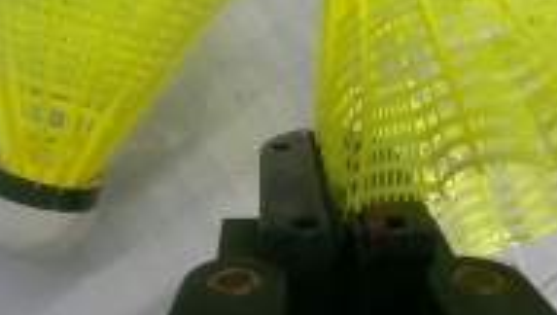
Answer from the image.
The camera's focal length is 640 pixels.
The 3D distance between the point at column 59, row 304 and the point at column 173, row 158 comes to 2 inches.
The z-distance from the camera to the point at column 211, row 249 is 7 inches.
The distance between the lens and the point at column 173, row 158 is 7 inches.
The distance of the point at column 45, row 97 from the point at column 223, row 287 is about 3 inches.
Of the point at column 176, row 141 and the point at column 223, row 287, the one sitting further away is the point at column 176, row 141.
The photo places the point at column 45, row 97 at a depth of 5 inches.
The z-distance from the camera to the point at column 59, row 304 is 7 inches.
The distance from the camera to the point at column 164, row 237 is 7 inches.
